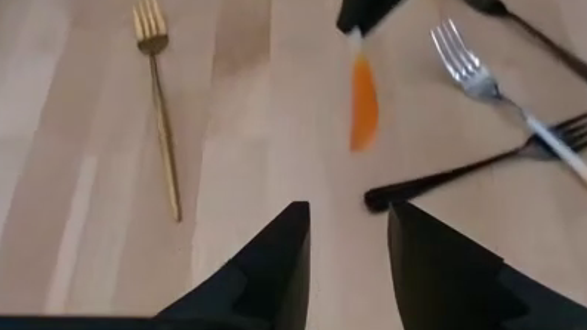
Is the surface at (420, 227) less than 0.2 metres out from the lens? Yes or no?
yes
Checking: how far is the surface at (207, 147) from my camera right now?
0.354 metres
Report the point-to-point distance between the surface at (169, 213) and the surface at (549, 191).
0.252 metres
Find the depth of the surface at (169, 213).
0.333 metres
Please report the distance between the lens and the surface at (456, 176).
0.316 metres
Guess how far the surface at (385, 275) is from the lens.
0.294 metres
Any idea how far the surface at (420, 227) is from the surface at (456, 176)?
0.242 metres
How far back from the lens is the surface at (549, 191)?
0.304 metres
